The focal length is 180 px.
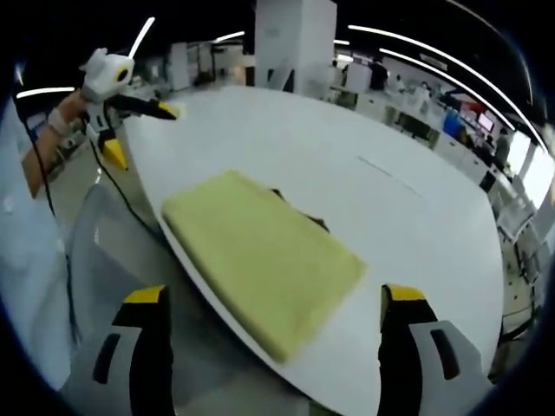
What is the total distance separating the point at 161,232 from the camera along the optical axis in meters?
0.314

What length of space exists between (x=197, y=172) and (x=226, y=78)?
5753 millimetres

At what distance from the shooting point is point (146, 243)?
29.3 centimetres

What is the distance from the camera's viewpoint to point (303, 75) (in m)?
2.287

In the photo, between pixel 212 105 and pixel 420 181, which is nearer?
pixel 420 181

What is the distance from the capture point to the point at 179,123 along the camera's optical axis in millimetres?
753

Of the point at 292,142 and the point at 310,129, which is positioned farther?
the point at 310,129

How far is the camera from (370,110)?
6.180 ft

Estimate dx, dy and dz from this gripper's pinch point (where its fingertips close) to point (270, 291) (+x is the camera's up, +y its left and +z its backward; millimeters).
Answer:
(-66, 18, -121)

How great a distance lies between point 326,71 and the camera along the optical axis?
2.019 m

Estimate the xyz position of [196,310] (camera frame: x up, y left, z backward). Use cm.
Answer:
(-14.9, 11.4, -22.1)

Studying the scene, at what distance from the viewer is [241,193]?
1.289ft

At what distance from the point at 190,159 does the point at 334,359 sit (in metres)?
0.587

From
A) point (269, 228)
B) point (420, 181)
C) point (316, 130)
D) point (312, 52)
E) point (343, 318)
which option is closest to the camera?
point (343, 318)

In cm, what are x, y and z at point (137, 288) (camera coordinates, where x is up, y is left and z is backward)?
(-13.7, 23.4, -22.8)

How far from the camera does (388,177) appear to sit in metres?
0.476

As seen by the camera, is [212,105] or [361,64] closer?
[212,105]

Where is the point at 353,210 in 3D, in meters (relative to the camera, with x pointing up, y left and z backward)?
(-0.004, -0.170, -0.372)

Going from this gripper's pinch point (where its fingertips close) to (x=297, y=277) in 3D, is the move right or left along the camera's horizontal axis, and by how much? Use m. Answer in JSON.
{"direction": "right", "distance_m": 0.023}

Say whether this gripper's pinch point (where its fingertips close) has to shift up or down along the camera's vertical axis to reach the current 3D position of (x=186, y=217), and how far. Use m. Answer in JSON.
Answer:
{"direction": "up", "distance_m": 0.036}

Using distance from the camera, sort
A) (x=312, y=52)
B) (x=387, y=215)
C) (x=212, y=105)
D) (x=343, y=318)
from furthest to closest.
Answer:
(x=312, y=52), (x=212, y=105), (x=387, y=215), (x=343, y=318)

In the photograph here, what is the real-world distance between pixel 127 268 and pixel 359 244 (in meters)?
0.440

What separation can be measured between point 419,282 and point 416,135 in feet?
10.353

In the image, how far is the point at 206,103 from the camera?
1.026 m

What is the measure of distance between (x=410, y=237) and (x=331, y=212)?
195 mm

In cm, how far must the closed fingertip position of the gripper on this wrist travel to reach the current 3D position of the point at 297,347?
14.4

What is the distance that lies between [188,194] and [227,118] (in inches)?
21.51
